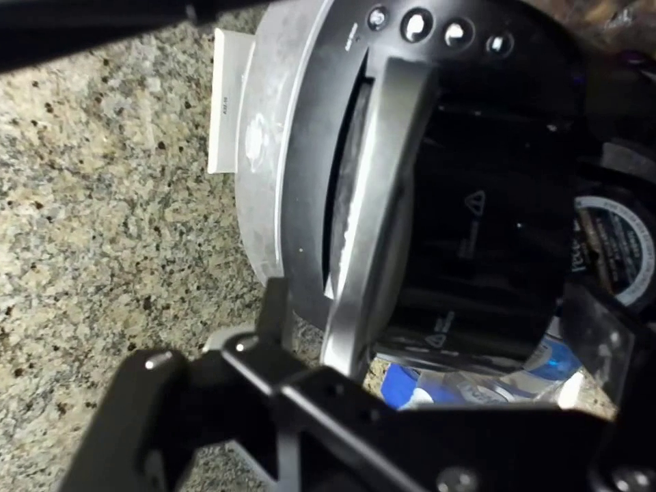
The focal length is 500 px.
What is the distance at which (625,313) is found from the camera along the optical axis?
0.429ft

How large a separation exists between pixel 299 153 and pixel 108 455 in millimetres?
216

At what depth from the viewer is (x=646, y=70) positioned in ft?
1.102

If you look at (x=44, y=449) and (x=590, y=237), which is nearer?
(x=590, y=237)

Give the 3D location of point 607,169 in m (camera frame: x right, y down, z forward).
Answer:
(0.121, -0.033, 0.216)

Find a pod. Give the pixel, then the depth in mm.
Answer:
(613, 253), 210 mm

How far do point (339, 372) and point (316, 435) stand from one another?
1.4 centimetres

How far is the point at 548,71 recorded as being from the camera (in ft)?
0.699

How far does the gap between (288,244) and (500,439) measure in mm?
223

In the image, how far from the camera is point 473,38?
0.220 metres

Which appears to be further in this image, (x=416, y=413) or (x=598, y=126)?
(x=598, y=126)

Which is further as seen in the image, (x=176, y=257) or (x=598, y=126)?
(x=176, y=257)

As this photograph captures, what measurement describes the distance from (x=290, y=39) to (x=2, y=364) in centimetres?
31.4

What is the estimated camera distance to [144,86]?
0.377m

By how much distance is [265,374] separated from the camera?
4.09 inches

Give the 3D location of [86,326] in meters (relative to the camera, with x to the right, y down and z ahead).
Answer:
(-0.196, 0.065, 0.410)

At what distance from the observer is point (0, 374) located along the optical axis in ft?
1.233

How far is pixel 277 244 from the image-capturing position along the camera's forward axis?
1.014 feet
